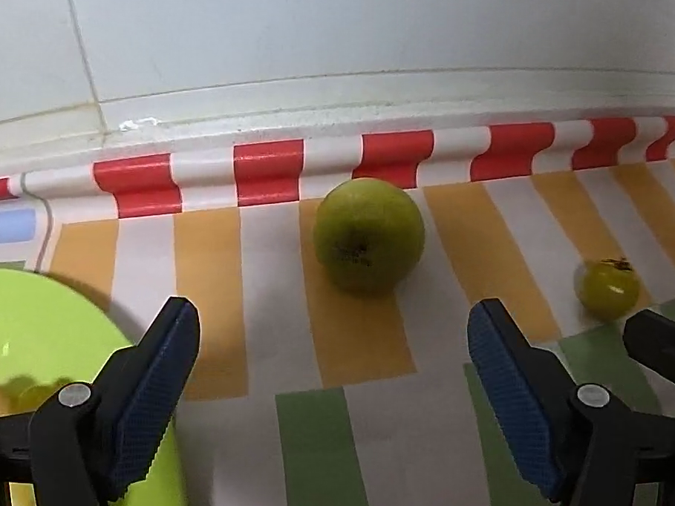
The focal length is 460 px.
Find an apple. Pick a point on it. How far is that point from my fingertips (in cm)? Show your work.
Where the fingertips would meet: pixel (332, 305), depth ~ 13.1 cm
Apple: pixel (369, 236), depth ~ 18.1 cm
Forward = object depth - fingertip depth = 18.1 - 13.1 = 5.0 cm
Right of the fingertips ~ 1.5 cm
Down from the fingertips ~ -1.5 cm
Distance = sqrt(forward**2 + right**2 + down**2) = sqrt(5.0**2 + 1.5**2 + (-1.5)**2) = 5.4 cm
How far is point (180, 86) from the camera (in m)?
0.22
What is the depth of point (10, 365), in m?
0.15
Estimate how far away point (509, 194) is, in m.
0.25
